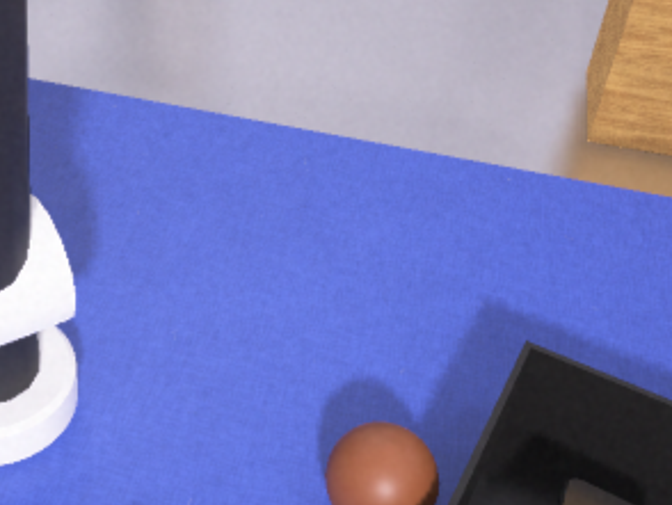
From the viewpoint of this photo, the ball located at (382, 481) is 59.7 centimeters away.
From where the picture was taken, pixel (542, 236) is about 86.3 centimeters away.
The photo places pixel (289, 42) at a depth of 235.3 centimeters.
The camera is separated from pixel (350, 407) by 70.9 centimeters.
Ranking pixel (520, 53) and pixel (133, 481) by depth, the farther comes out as pixel (520, 53).
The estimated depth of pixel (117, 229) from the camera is 81.1 centimeters.
